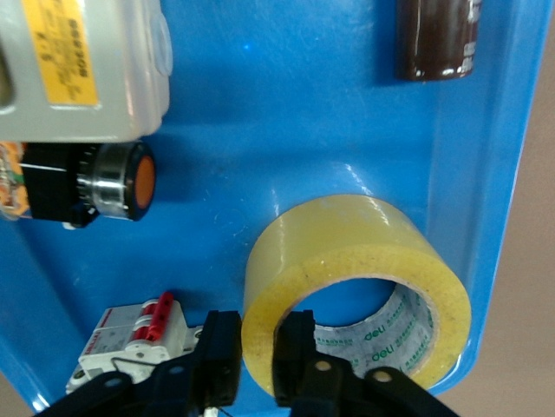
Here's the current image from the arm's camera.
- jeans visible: Nope.
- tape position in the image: (347, 234)
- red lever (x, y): (159, 318)
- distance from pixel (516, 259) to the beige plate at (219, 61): Can't see any beige plate.
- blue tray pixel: (260, 86)
